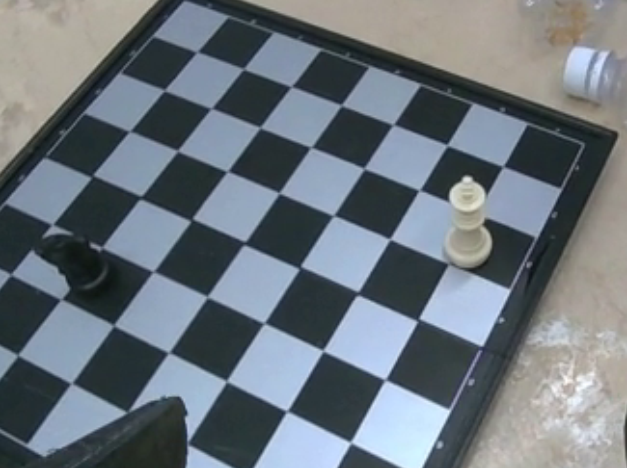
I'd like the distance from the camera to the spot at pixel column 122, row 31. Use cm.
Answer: 55.9 cm.
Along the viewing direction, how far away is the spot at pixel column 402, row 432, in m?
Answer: 0.352 m.
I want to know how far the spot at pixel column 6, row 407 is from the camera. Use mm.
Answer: 398 mm.
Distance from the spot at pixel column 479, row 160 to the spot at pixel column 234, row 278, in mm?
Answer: 152 mm.
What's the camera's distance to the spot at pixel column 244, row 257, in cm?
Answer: 41.9 cm.
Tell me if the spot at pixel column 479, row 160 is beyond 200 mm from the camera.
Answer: Yep.
